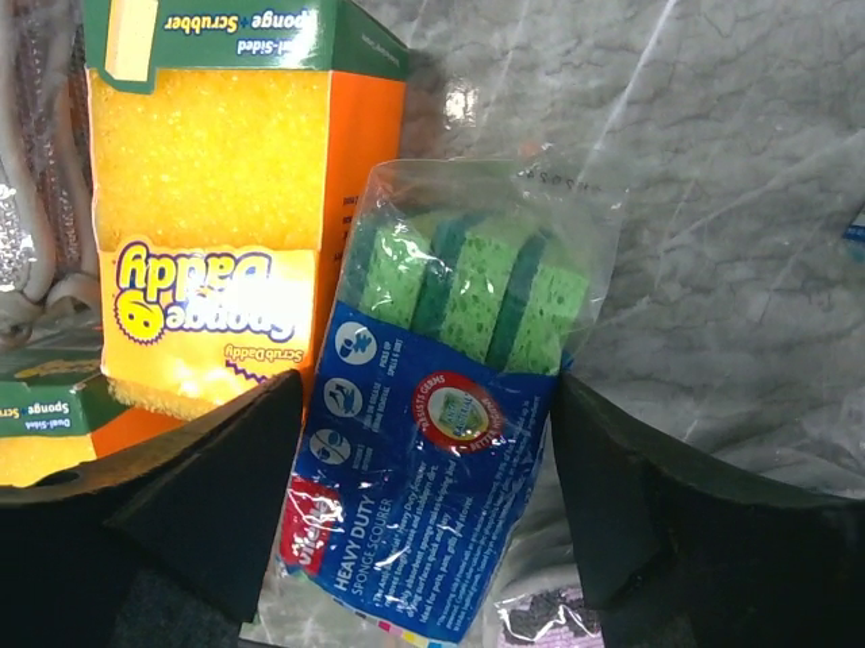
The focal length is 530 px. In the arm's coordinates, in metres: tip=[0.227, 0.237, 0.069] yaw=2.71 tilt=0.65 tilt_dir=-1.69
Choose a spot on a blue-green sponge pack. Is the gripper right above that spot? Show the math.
Blue-green sponge pack: pixel (457, 307)
Going straight down, the gripper lands at: (423, 386)
Error right in the image ≈ 0.012 m
Error up in the image ≈ 0.026 m
Image right, in the arm's axes = (cos(yaw), sin(yaw)) = (cos(2.71), sin(2.71)) = (-0.908, 0.418)
Image up, in the arm's axes = (-sin(yaw), cos(yaw)) = (-0.418, -0.908)
Move = error right × image right + error up × image up = 0.012 × (-0.908, 0.418) + 0.026 × (-0.418, -0.908) = (-0.022, -0.019) m
Goal = tip + move = (0.227, 0.237) + (-0.022, -0.019) = (0.205, 0.218) m
Length of the move = √((-0.022)² + (-0.019)²) = 0.029 m
Lined up (within 0.02 m)? 0.029 ≥ 0.02, so no
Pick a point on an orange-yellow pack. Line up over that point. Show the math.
Orange-yellow pack: pixel (245, 118)
Going straight down, the gripper lands at: (423, 386)
Error right in the image ≈ -0.045 m
Error up in the image ≈ 0.072 m
Image right, in the arm's axes = (cos(yaw), sin(yaw)) = (cos(2.71), sin(2.71)) = (-0.908, 0.418)
Image up, in the arm's axes = (-sin(yaw), cos(yaw)) = (-0.418, -0.908)
Move = error right × image right + error up × image up = -0.045 × (-0.908, 0.418) + 0.072 × (-0.418, -0.908) = (0.011, -0.084) m
Goal = tip + move = (0.227, 0.237) + (0.011, -0.084) = (0.238, 0.153) m
Length of the move = √(0.011² + (-0.084)²) = 0.085 m
Lined up already (within 0.02 m)? 0.085 ≥ 0.02, so no
